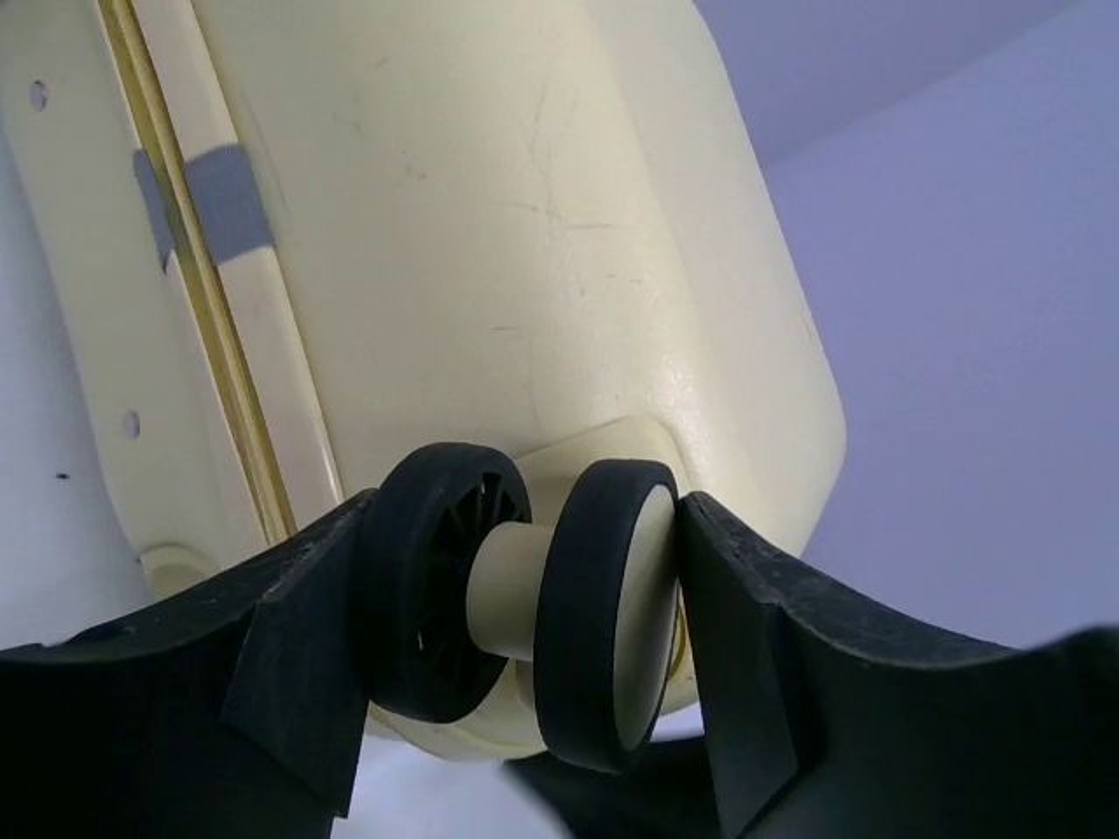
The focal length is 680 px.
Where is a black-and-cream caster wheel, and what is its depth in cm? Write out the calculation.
Location: (422, 668)
Opposite edges: (411, 717), (458, 445)
Apparent span = √((458 - 411)² + (717 - 445)²) = 276 px
True span ≈ 5.1 cm
Distance from the camera = focal length × true span / apparent span = 680 × 5.1 / 276 = 12.6 cm
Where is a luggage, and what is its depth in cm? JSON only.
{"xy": [352, 235], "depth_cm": 19.2}
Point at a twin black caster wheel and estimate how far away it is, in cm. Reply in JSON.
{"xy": [600, 624], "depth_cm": 11.4}
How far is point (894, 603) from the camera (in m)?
0.744
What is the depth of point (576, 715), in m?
0.115
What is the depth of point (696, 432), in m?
0.187
